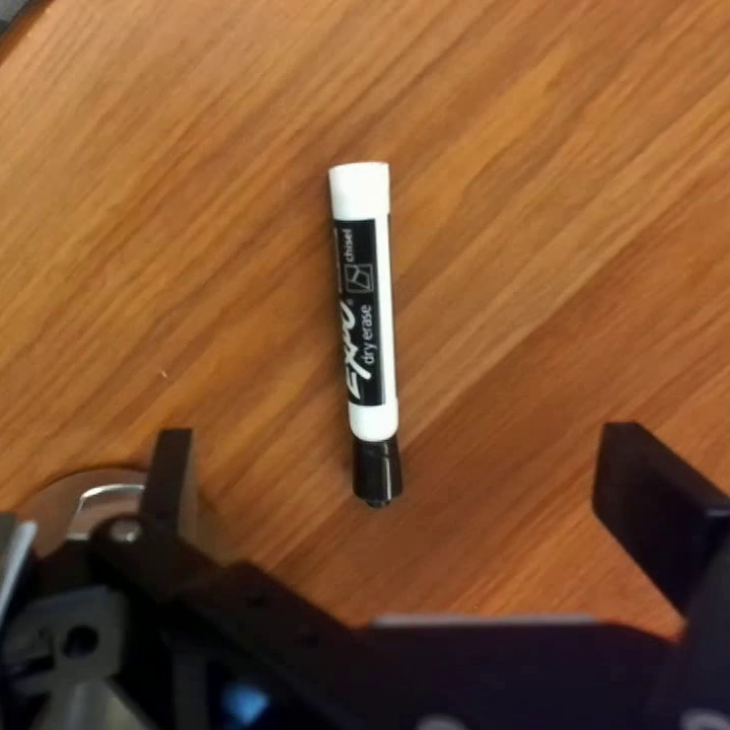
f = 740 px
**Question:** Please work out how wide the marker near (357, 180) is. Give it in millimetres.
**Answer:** Approx. 17 millimeters

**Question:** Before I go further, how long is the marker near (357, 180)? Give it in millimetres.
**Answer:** Approx. 121 millimeters

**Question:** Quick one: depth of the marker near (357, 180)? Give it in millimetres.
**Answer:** Approx. 233 millimeters

